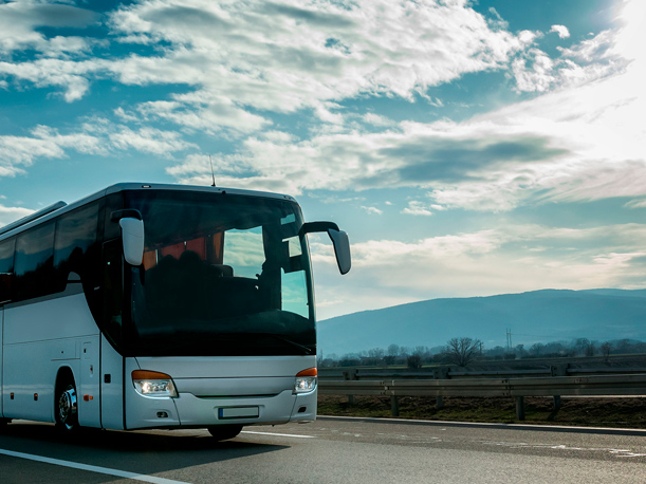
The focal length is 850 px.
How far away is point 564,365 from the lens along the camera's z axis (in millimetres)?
21044

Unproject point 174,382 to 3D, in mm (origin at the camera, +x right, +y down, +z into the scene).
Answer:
(-1902, 1800, 10810)

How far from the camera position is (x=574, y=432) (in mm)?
13645

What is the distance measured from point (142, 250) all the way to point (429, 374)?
16029 millimetres

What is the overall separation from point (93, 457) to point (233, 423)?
183cm

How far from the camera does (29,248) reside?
1456 centimetres

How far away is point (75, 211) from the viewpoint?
13.0m

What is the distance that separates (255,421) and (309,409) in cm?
93

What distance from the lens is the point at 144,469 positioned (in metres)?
9.16

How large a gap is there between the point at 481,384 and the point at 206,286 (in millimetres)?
8409

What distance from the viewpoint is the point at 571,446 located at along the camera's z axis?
1082cm

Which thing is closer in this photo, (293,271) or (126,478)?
(126,478)

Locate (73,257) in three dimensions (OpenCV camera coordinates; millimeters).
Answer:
(-3752, 233, 12628)

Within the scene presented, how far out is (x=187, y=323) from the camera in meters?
11.1

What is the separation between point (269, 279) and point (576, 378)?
710 cm

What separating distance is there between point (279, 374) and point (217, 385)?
0.95m

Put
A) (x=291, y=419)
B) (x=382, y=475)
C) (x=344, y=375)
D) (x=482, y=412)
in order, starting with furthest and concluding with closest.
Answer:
(x=344, y=375) > (x=482, y=412) > (x=291, y=419) > (x=382, y=475)

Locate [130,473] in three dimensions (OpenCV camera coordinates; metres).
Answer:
(-2.02, 2.43, 8.81)

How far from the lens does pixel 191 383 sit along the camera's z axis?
35.7ft

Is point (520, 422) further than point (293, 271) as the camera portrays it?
Yes

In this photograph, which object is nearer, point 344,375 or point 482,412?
point 482,412

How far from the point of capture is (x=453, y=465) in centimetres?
879

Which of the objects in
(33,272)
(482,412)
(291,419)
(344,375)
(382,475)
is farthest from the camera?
(344,375)
